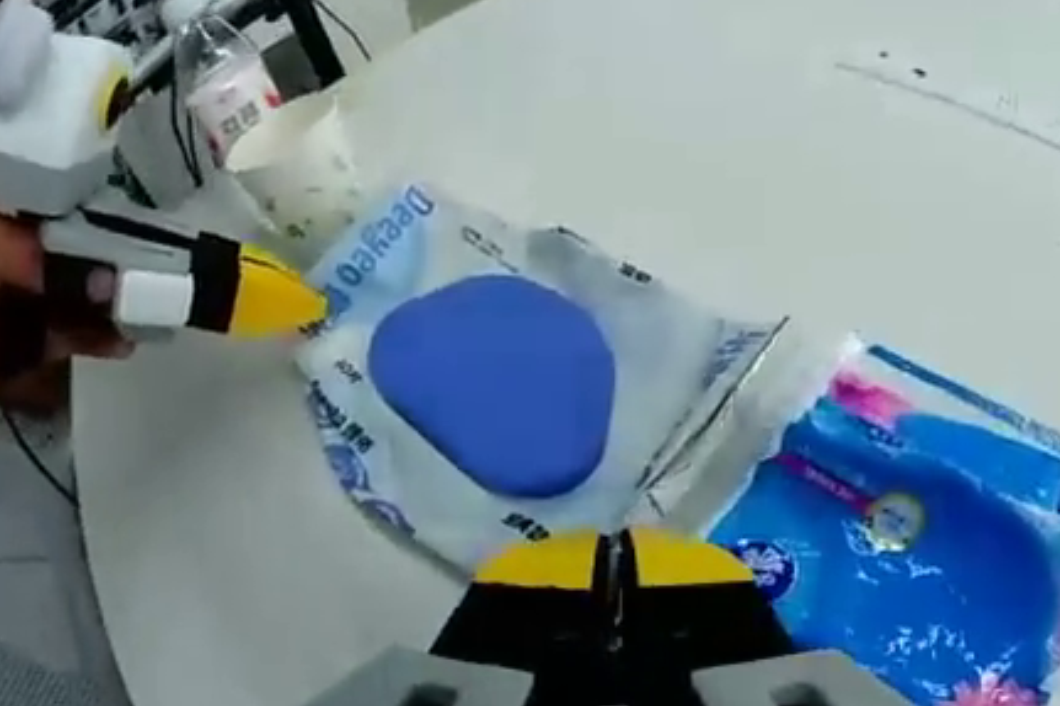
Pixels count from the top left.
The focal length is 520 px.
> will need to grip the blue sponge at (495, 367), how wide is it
0.075m
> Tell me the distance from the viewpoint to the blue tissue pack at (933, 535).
0.116m
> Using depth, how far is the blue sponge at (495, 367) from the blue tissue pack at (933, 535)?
0.159m
